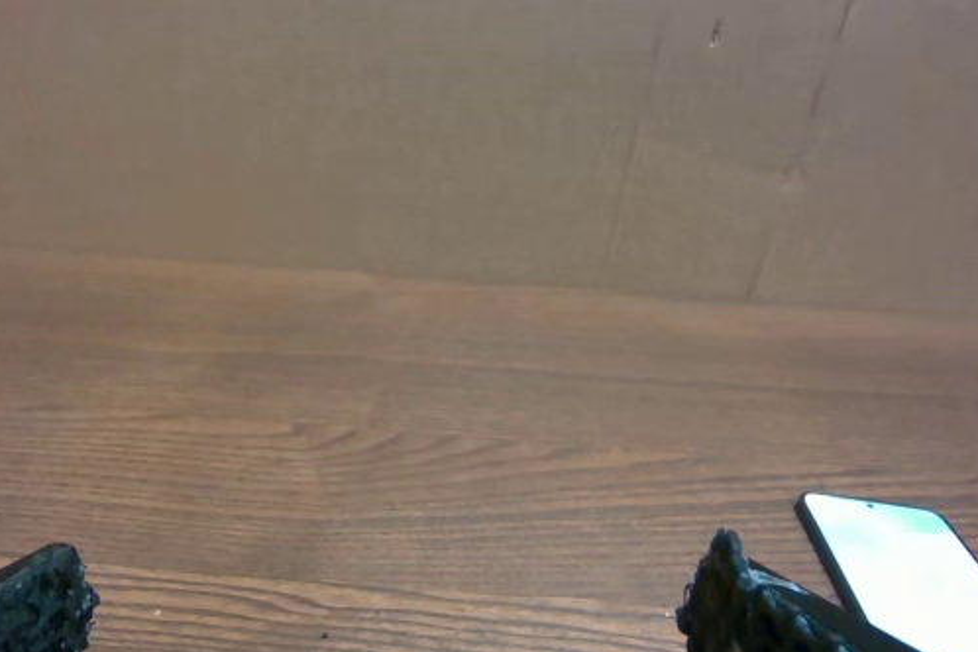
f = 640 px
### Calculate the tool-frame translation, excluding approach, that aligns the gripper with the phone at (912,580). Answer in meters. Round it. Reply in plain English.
To line the gripper up with the phone at (912,580) in its own frame, it should move 0.25 meters right and 0.16 meters down.

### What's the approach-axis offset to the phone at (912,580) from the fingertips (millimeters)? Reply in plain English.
Along the tool axis, the phone at (912,580) sits beyond the tool tip by 159 millimeters.

